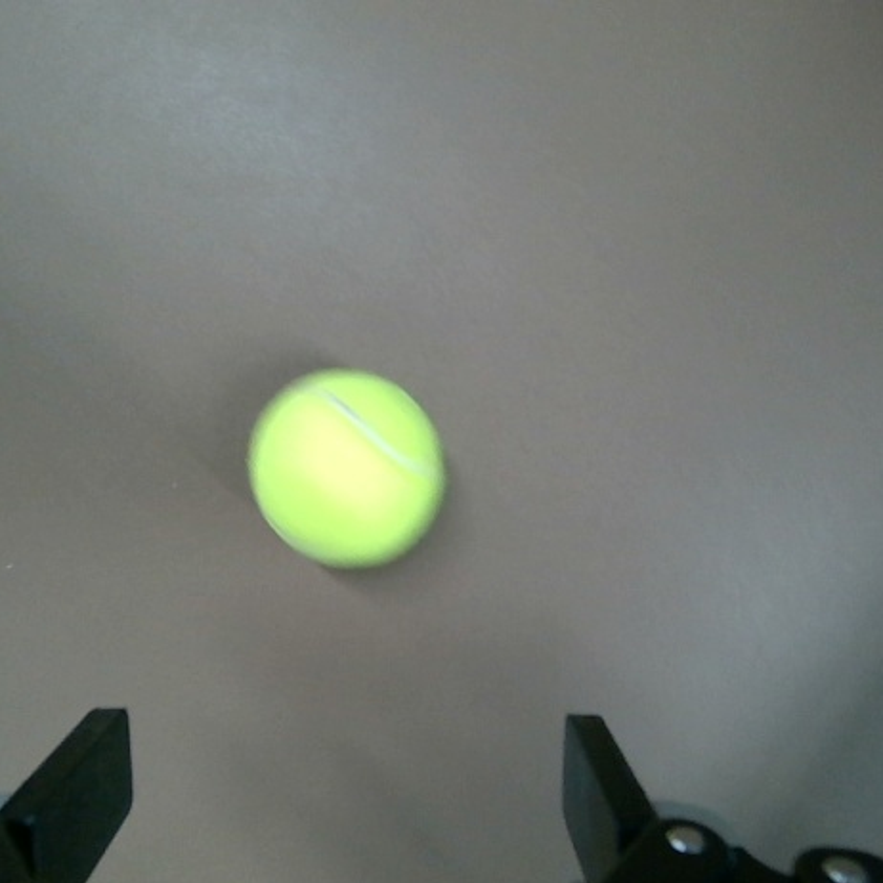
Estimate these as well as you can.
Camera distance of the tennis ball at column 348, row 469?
About 25 cm.
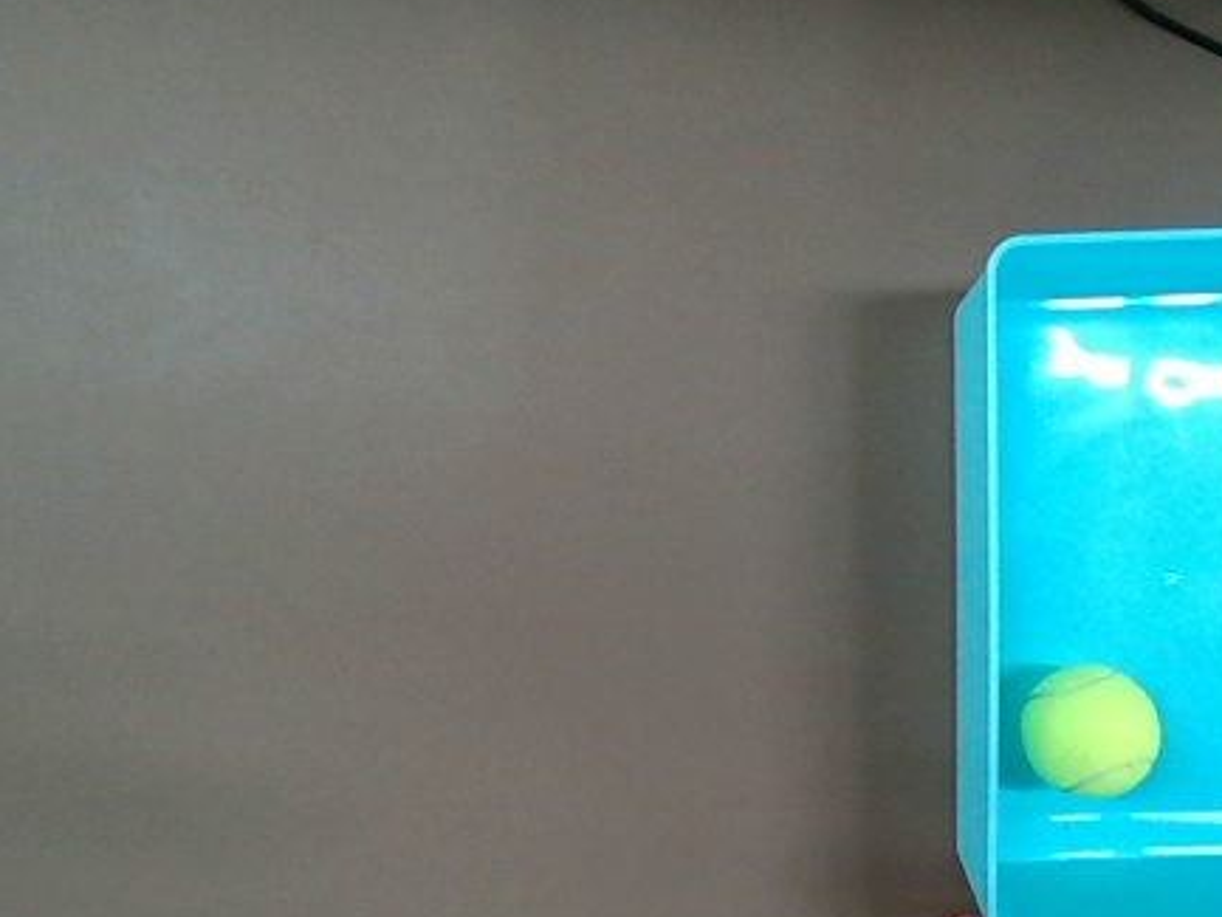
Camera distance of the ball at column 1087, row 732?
About 53 cm.
